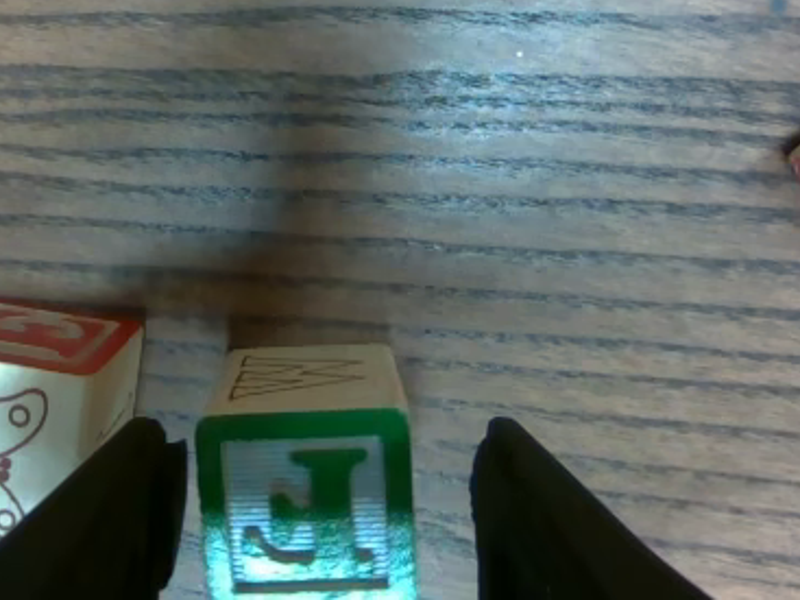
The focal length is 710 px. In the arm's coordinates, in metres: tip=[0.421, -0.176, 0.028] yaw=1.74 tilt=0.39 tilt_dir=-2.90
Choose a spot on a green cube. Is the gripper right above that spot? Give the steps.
Green cube: at (306, 481)
Going straight down, the gripper lands at: (298, 451)
Offset right in the image ≈ 0.001 m
Offset up in the image ≈ -0.004 m
Image right, in the arm's axes = (cos(yaw), sin(yaw)) = (cos(1.74), sin(1.74)) = (-0.168, 0.986)
Image up, in the arm's axes = (-sin(yaw), cos(yaw)) = (-0.986, -0.168)
Move = offset right × image right + offset up × image up = 0.001 × (-0.168, 0.986) + (-0.004) × (-0.986, -0.168) = (0.004, 0.002) m
Goal = tip + move = (0.421, -0.176) + (0.004, 0.002) = (0.425, -0.174) m
Length of the move = √(0.004² + 0.002²) = 0.004 m
Lined up (within 0.02 m)? 0.004 < 0.02, so yes
